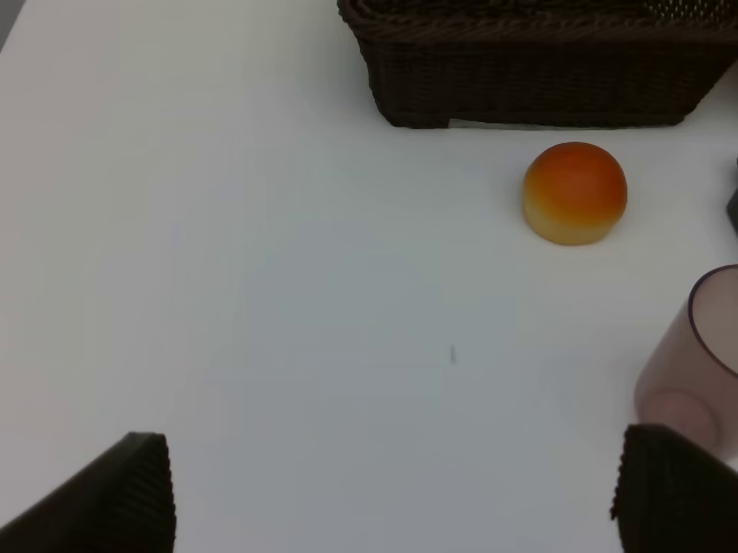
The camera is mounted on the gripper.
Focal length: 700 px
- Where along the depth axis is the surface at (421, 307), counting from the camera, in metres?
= 0.436
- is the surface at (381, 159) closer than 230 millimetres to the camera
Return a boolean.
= False
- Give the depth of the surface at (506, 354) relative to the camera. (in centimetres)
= 41.6
